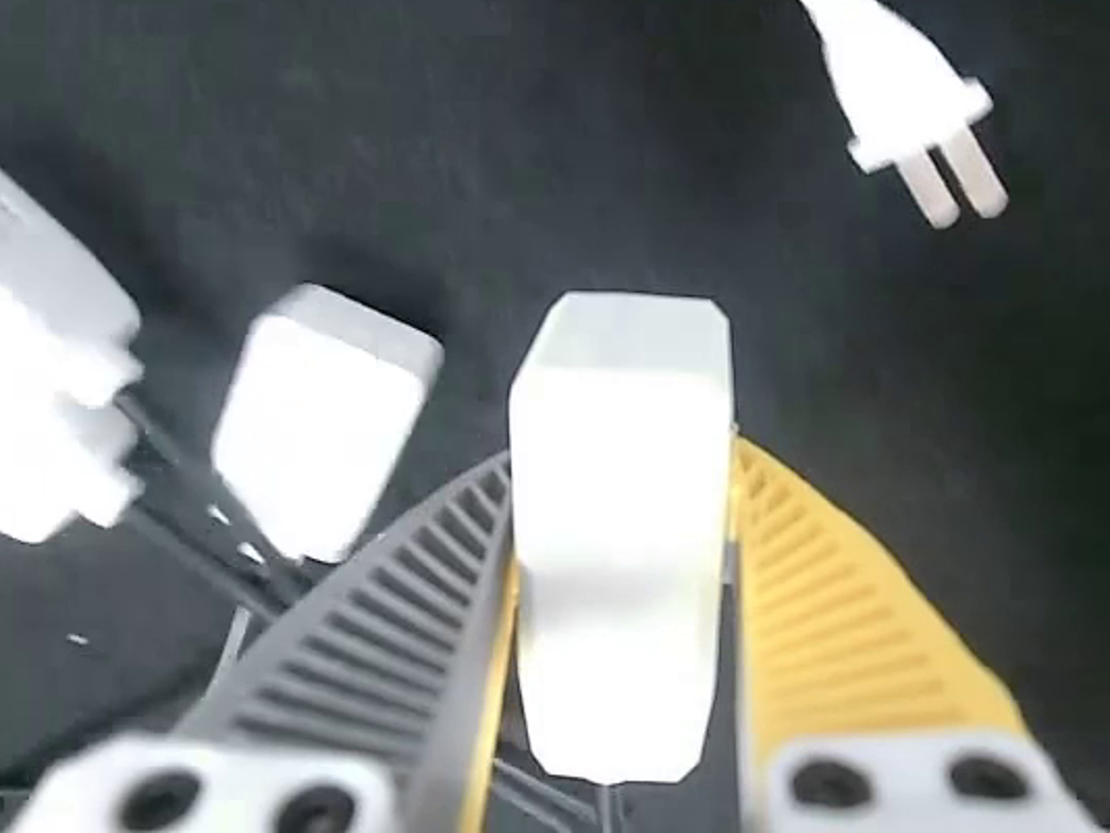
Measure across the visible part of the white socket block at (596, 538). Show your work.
Real size: about 2.4 cm
Endpoints: (516, 538), (724, 538)
Size in the image = 724 - 516 = 208 px
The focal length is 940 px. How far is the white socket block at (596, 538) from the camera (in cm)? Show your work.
Distance = focal length * real size / size in the image = 940 * 2.4 / 208 = 10.8 cm
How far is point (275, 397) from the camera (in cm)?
17.5
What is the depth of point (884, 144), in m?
0.158
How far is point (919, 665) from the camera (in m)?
0.089
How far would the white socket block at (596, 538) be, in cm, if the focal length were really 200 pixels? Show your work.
Distance = focal length * real size / size in the image = 200 * 2.4 / 208 = 2.3 cm
